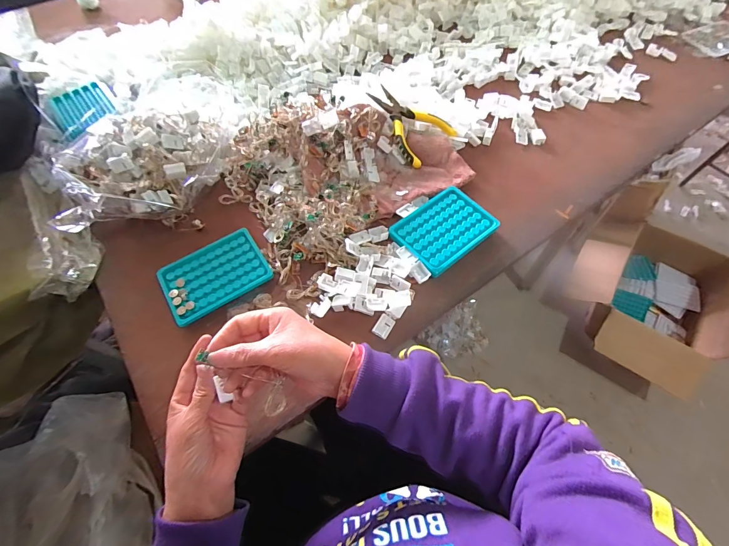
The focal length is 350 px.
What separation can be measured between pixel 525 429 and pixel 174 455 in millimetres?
299

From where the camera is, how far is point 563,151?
588 mm

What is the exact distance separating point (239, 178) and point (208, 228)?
0.312 feet

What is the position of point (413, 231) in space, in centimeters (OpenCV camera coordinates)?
(6.9, -5.8, 49.8)

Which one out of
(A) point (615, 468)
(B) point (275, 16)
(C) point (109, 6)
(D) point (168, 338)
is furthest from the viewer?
(C) point (109, 6)

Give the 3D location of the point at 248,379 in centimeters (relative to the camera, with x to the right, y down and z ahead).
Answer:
(-10.5, 9.7, 31.9)

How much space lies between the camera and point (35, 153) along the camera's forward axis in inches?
23.69

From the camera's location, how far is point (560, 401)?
42.85 inches

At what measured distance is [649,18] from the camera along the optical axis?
796mm

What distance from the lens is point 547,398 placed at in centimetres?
108.8

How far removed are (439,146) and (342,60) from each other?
32.8 centimetres

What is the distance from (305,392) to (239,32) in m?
0.732

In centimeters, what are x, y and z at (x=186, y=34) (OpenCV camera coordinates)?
(-36.7, -49.1, 72.3)

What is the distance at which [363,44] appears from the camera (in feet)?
2.443

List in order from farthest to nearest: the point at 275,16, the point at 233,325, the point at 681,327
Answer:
1. the point at 681,327
2. the point at 275,16
3. the point at 233,325

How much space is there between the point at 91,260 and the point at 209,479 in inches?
14.91

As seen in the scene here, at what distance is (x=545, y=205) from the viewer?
0.535 m

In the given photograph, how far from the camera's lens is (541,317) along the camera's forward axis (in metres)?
1.217

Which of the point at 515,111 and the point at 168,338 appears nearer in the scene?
the point at 168,338

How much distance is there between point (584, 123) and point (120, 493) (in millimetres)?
940

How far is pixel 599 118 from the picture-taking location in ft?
2.083

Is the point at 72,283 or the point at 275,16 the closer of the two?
the point at 72,283

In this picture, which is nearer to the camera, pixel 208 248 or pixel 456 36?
pixel 208 248
